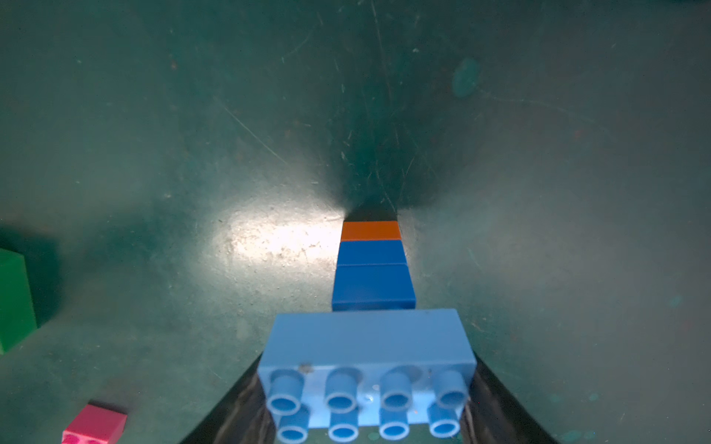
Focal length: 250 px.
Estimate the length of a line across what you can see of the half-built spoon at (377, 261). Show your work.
True span ≈ 3.1 cm
Endpoints: (337, 263), (406, 261)
Apparent span = √((406 - 337)² + (263 - 261)²) = 69 px
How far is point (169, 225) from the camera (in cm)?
14.8
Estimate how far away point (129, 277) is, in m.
0.163
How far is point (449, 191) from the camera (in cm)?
13.9
